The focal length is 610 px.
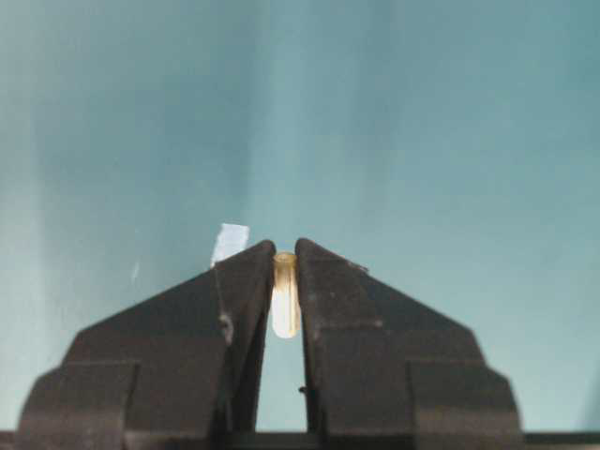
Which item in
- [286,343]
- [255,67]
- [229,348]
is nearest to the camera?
[229,348]

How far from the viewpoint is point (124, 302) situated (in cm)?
23.7

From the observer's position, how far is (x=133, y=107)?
8.44 inches

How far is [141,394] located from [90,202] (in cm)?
15.9

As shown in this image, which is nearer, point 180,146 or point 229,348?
point 229,348

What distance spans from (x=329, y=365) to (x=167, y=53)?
0.157 m

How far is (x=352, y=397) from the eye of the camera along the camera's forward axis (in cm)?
7.7

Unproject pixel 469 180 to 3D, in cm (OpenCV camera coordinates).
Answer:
(6.7, -2.0, 23.5)

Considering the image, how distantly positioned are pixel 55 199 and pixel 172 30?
0.074 meters

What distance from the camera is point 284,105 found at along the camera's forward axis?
219 millimetres

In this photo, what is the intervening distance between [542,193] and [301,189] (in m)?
0.095

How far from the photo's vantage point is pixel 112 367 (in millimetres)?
81

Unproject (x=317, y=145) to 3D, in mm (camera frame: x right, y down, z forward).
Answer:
(8, -32, 225)

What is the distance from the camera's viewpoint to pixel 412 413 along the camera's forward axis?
3.04 inches

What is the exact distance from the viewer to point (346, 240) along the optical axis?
0.238 meters

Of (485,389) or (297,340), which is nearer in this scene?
(485,389)

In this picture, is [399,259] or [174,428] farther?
[399,259]

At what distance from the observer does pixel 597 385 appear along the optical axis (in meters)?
0.269

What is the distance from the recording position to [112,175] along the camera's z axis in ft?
0.727

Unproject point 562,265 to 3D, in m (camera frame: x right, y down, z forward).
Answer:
(0.109, 0.014, 0.251)

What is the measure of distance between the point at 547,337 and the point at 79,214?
7.78 inches

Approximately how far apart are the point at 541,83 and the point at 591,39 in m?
0.023

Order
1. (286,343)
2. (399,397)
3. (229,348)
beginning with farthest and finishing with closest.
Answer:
1. (286,343)
2. (229,348)
3. (399,397)
